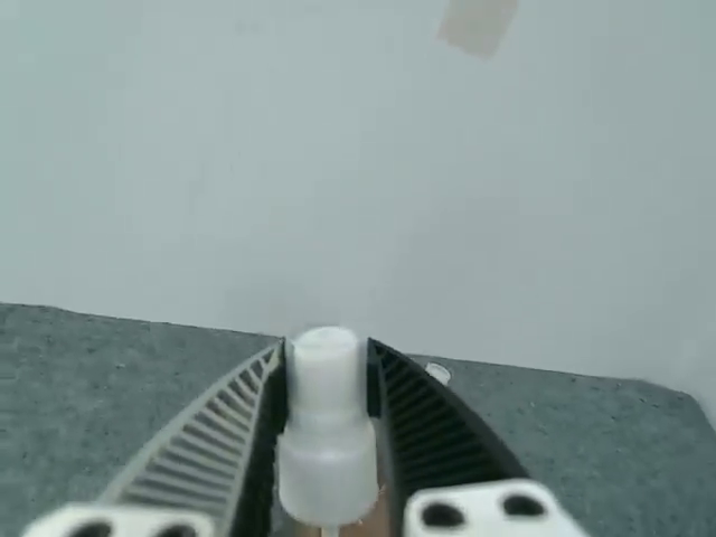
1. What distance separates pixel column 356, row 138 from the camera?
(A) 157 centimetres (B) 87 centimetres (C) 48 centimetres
(C)
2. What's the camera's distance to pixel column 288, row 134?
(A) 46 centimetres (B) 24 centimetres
(A)
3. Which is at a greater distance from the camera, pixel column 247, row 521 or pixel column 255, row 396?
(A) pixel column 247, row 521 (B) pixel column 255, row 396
(B)
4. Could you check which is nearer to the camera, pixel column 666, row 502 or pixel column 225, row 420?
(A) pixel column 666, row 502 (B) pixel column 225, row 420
(B)
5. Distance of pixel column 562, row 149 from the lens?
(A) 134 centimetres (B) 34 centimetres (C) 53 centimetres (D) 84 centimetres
(C)
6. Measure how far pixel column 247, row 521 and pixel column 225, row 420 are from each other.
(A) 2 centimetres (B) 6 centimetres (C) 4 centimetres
(A)
